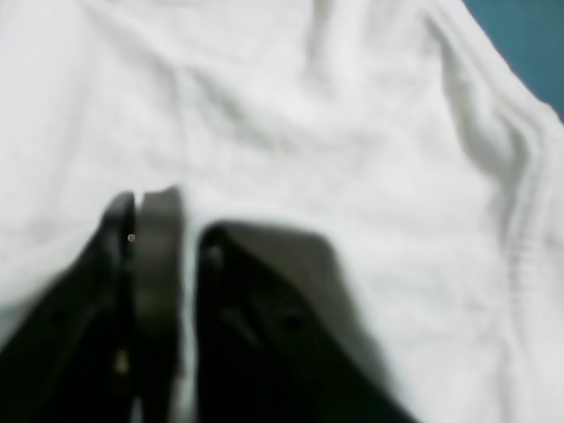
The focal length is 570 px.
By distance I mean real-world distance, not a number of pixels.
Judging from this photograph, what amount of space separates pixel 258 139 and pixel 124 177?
2.08 inches

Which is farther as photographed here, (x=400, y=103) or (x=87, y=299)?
(x=400, y=103)

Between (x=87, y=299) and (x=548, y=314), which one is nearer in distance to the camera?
(x=87, y=299)

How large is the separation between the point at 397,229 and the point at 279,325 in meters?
0.126

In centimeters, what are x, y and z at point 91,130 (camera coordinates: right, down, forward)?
(-7.7, -3.3, 22.2)

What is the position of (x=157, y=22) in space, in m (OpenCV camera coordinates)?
(-0.056, -0.083, 0.251)

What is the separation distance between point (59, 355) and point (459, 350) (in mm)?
139

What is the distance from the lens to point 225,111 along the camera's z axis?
0.229 metres

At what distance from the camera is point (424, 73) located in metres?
0.238

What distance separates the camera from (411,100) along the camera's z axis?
0.756 ft

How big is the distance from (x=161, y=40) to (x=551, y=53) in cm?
15.4

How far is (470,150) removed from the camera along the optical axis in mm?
220

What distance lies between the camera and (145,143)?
0.220 m

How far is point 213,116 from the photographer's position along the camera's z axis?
0.747 ft

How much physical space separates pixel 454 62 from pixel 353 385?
7.50 inches

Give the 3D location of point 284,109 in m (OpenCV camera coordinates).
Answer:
(0.000, -0.039, 0.228)

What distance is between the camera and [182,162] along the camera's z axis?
0.707 ft

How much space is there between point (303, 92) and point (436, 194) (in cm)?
6.4

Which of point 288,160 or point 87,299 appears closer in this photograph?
point 87,299

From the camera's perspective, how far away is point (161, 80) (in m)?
0.236

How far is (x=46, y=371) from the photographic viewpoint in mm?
67
